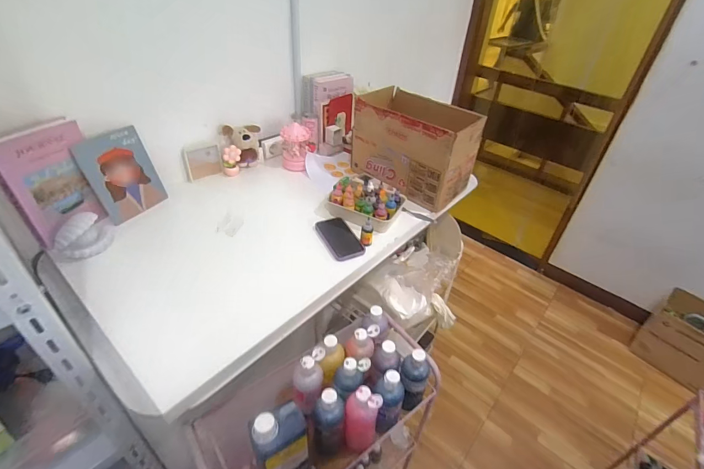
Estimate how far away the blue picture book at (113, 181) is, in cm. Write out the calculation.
Opposite edges: (98, 134), (138, 215)
Physical span ≈ 22.2 cm
Span in the image = √((138 − 98)² + (215 − 134)²) = 90 px
Focal length ≈ 350 px
Distance from the camera = focal length × physical span / span in the image = 350 × 22.2 / 90 = 86.3 cm
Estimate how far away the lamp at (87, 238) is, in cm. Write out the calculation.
Opposite edges: (54, 237), (113, 237)
Physical span ≈ 12.8 cm
Span in the image = 113 − 54 = 59 px
Distance from the camera = focal length × physical span / span in the image = 350 × 12.8 / 59 = 75.9 cm
